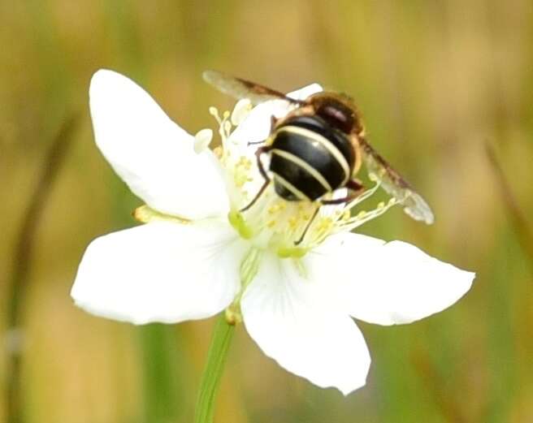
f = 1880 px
How far does the hoverfly near x=318, y=148 lie from the point of view of this shot? No need to be exact.

111 millimetres

The spot at pixel x=150, y=228 is how far from the camera? No need to be exact.

116 millimetres

What distance separates the spot at pixel x=438, y=284 from the camera? No need to be exact.

121 millimetres

Find the distance between the spot at pixel x=182, y=288 and the camera. No need to be exact.

112 millimetres

Give me the depth of the spot at pixel x=203, y=248. No need to be exact.

117 millimetres

